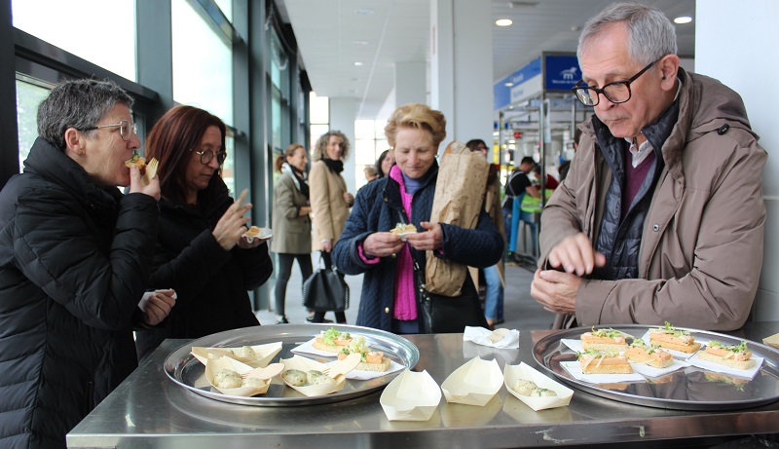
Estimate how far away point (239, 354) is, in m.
1.247
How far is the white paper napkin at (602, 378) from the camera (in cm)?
113.4
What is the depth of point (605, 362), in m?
1.166
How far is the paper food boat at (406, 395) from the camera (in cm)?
104.1
